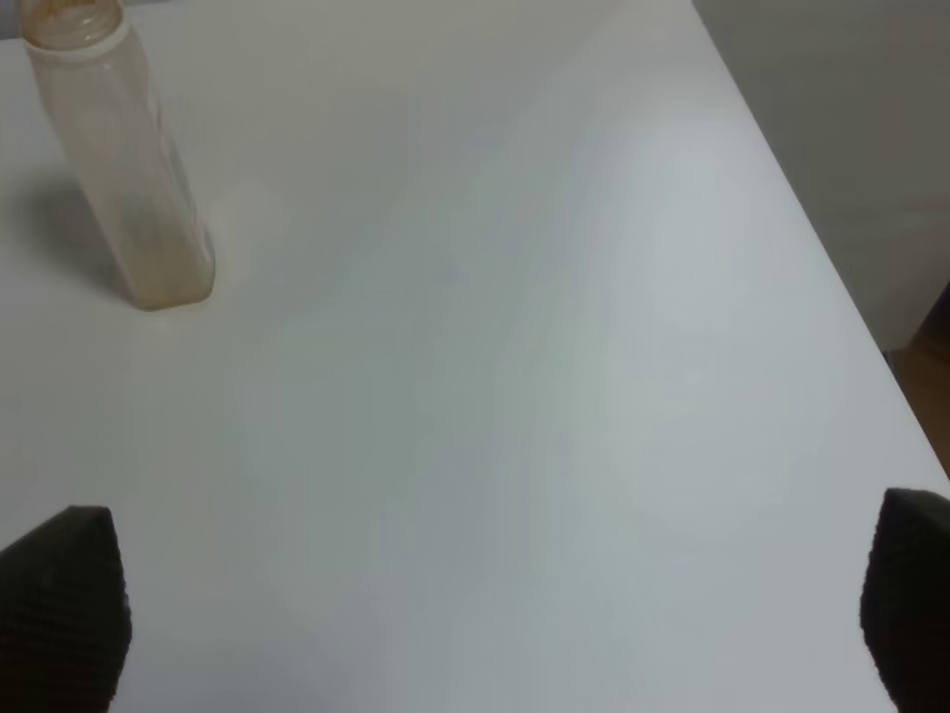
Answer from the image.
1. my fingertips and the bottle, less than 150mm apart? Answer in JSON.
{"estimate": false}
